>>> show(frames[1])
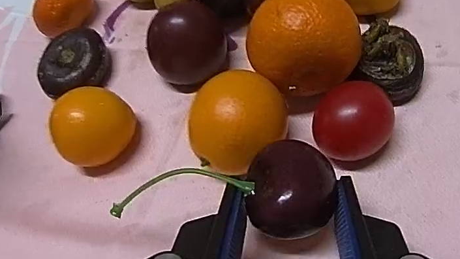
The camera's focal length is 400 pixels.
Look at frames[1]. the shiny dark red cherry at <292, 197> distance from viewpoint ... 11.2 centimetres
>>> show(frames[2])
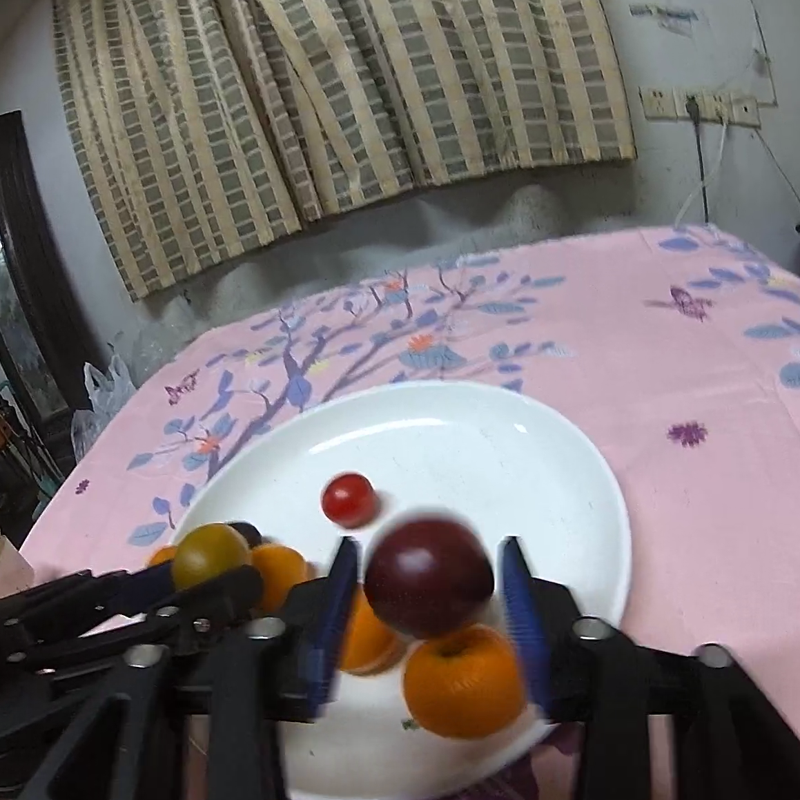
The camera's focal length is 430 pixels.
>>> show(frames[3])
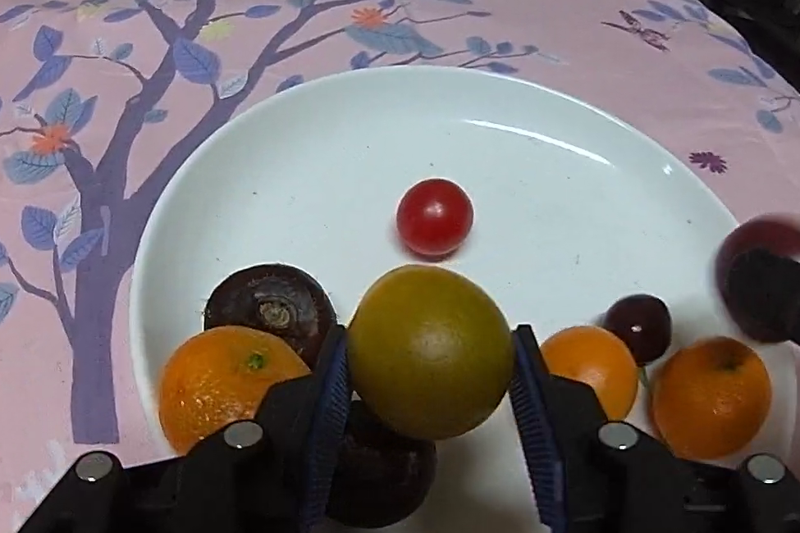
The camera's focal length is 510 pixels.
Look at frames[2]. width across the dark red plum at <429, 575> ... 3.6 centimetres
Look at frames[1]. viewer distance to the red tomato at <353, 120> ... 13.9 centimetres
